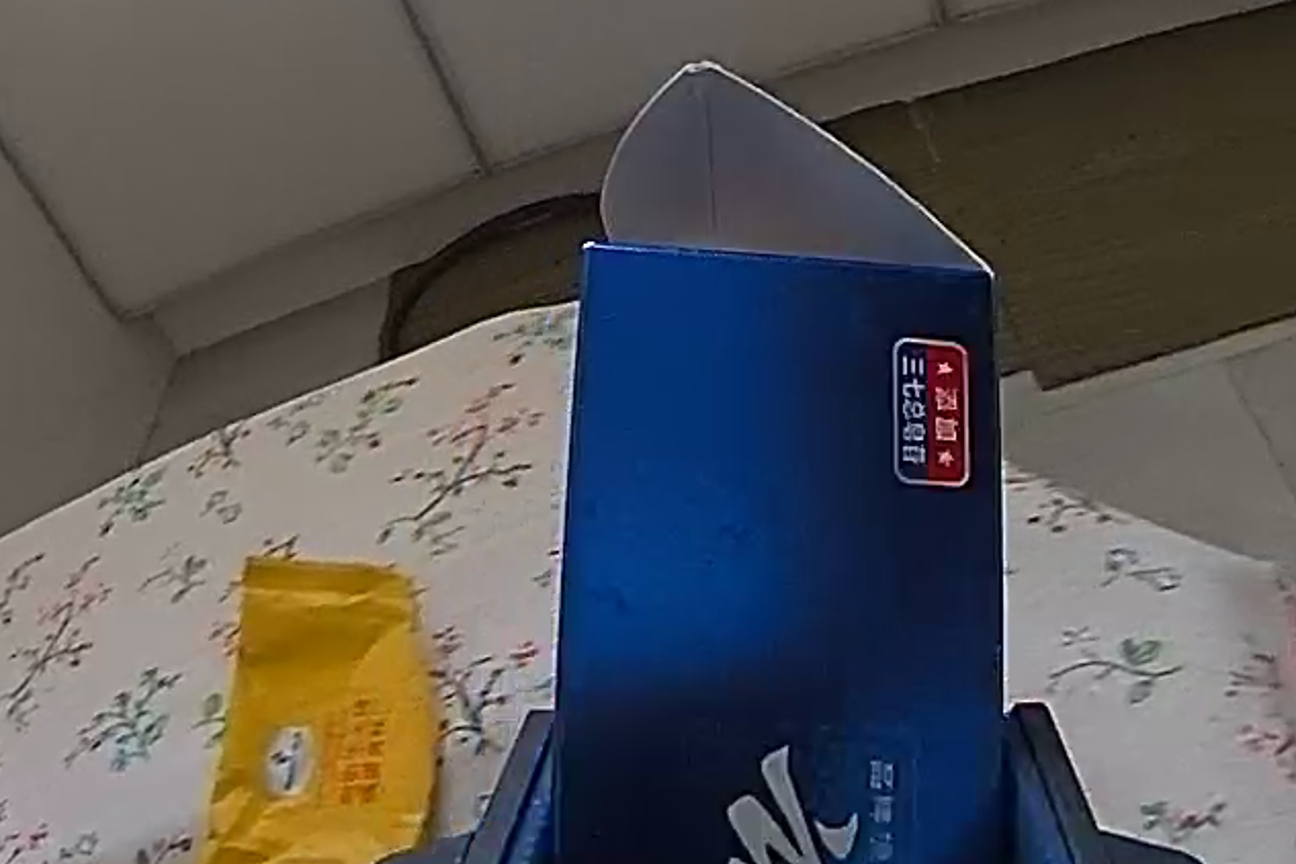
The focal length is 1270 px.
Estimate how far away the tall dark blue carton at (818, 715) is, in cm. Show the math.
Physical span ≈ 3.8 cm
Opposite edges: (558, 704), (999, 723)
Apparent span = √((999 - 558)² + (723 - 704)²) = 441 px
Depth = focal length × physical span / apparent span = 1270 × 3.8 / 441 = 10.9 cm
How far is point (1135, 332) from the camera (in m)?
0.804
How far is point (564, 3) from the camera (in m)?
0.938
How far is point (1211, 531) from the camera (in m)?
0.677
